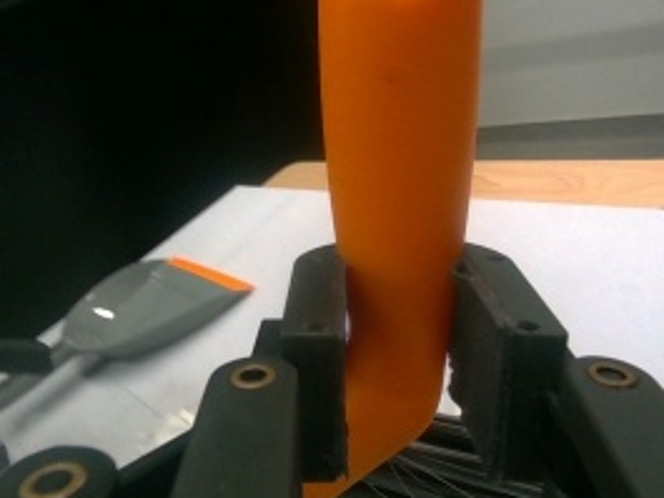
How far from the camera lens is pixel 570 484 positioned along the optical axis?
6.8 centimetres

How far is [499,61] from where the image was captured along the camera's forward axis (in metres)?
1.82

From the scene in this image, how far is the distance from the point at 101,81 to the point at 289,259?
764 millimetres

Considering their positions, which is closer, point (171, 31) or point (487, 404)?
point (487, 404)

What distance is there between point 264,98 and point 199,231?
0.72 m

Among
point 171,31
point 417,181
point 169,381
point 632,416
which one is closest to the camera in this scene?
point 632,416

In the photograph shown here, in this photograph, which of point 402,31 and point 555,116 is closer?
point 402,31

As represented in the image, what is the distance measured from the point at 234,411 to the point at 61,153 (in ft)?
3.65

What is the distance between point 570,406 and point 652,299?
11.11 inches

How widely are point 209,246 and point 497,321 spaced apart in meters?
0.58

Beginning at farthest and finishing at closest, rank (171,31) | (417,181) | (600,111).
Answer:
1. (600,111)
2. (171,31)
3. (417,181)

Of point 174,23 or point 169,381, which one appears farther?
point 174,23

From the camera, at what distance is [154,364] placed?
1.549 ft

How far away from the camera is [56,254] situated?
1.04m

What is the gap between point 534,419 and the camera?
0.248ft

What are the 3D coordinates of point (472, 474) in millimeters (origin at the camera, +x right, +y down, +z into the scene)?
(68, 109, 257)

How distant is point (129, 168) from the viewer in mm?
1123

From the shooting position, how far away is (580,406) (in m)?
0.07

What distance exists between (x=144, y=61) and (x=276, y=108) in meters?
0.33

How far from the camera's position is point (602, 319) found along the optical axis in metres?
0.31

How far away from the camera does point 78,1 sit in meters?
1.05

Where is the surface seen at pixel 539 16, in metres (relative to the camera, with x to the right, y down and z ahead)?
(0.640, -0.716, 1.660)

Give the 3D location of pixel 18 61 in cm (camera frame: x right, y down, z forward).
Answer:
(-55.7, -33.5, 98.8)
